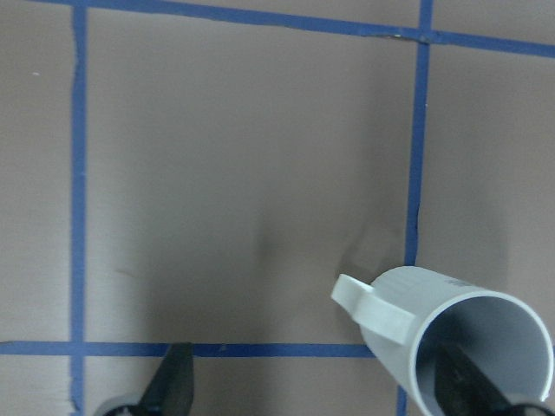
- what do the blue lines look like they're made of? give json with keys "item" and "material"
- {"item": "blue lines", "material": "tape"}
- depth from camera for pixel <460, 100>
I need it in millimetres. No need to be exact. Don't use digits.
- three hundred five millimetres
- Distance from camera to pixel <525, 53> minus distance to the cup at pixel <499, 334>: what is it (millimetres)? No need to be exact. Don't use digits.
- sixty-two millimetres
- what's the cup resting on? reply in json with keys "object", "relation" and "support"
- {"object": "cup", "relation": "on", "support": "flat surface marked with blue lines"}
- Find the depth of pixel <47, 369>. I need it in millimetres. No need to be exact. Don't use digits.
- two hundred seventy-nine millimetres
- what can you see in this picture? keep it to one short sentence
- a pale cup lying on its side, blue lines on a flat grey-beige surface, and dark gripper fingertips at the bottom edge.
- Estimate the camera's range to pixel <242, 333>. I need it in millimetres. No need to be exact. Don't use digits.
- two hundred ninety-four millimetres
